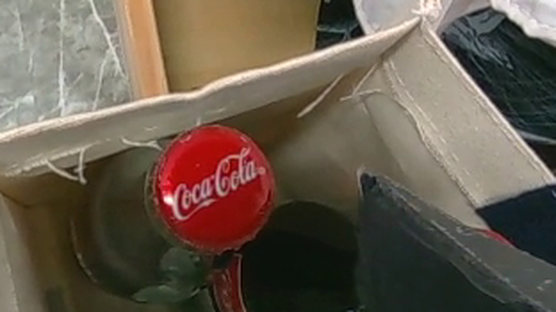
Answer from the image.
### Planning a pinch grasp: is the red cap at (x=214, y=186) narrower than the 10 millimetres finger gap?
nope

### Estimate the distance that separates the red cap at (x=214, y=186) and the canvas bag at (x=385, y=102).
96 millimetres

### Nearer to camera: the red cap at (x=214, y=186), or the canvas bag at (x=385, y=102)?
the red cap

